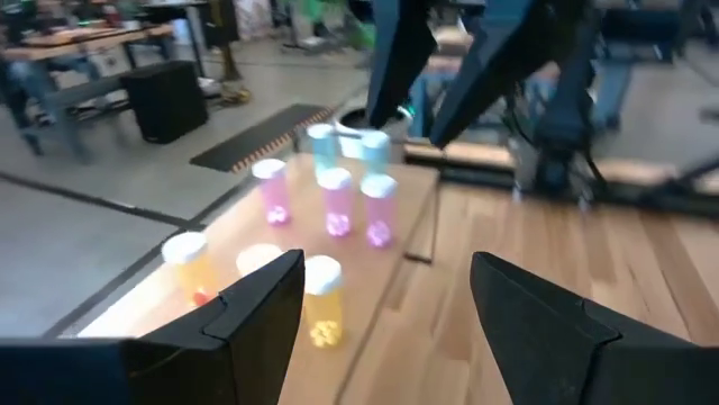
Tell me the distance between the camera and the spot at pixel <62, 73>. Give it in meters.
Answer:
2.97
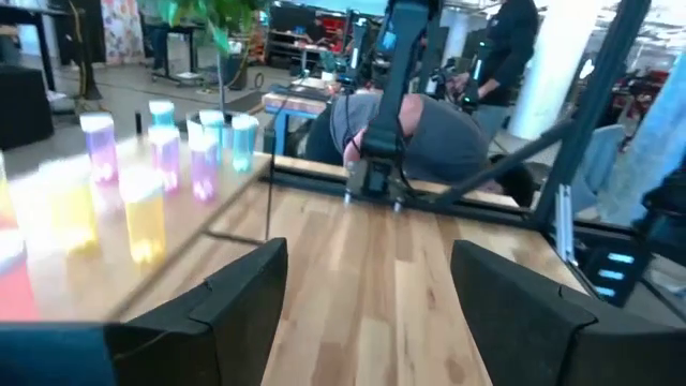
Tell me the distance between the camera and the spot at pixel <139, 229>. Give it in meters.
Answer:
0.25
